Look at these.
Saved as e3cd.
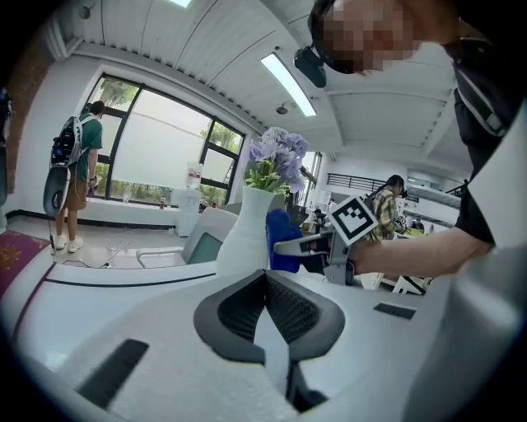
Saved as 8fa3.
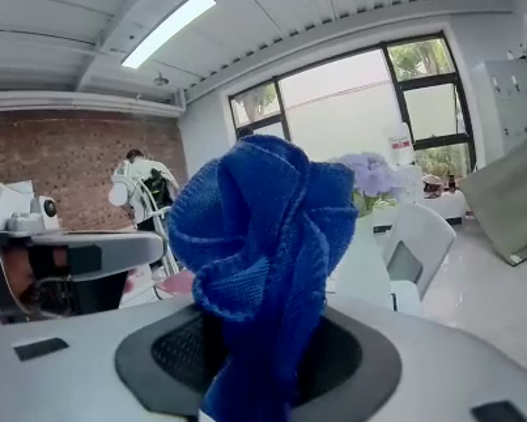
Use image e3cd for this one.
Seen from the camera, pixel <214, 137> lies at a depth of 257 centimeters.
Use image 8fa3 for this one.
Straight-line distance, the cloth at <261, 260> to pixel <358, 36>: 317 centimeters.
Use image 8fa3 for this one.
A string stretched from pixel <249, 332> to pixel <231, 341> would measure 1 centimeter.
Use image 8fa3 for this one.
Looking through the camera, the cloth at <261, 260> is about 7 centimeters away.
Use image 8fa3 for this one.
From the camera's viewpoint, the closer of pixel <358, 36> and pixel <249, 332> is pixel <249, 332>.
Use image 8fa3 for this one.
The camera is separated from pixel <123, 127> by 260 centimeters.
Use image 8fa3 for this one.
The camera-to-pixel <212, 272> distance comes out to 7 centimeters.
